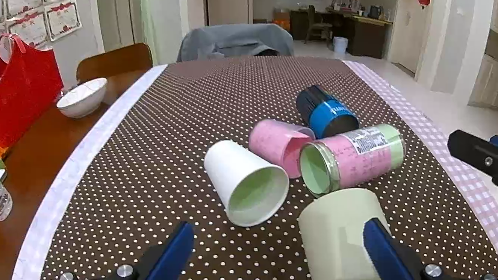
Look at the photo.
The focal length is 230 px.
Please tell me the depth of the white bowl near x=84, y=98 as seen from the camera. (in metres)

About 0.408 metres.

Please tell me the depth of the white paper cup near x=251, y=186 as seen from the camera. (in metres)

About 0.254 metres.

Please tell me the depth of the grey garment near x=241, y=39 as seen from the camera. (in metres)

About 0.893 metres.

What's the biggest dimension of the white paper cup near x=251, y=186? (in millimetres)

About 97 millimetres.

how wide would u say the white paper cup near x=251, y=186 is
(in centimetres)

About 6.4 centimetres.

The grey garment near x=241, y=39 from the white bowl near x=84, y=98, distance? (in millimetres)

About 689 millimetres.

